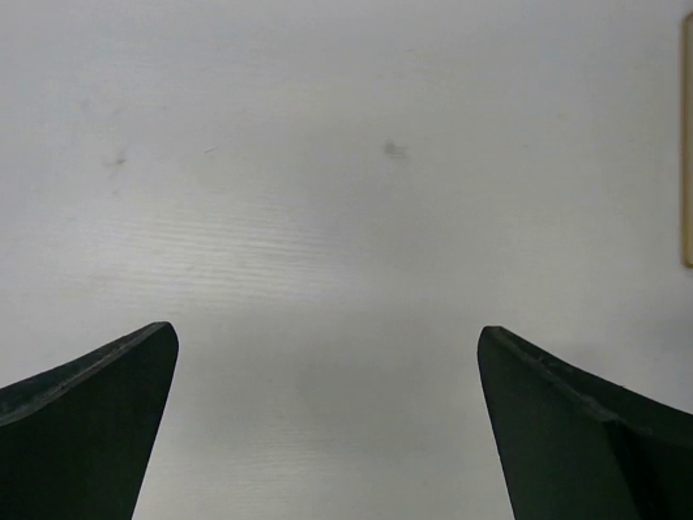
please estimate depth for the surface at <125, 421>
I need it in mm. 115 millimeters
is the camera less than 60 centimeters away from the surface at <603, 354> yes
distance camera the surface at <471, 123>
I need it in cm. 39.2 centimeters
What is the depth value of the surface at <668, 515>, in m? 0.062 meters
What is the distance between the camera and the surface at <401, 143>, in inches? 15.0 inches
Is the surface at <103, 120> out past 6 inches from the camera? yes
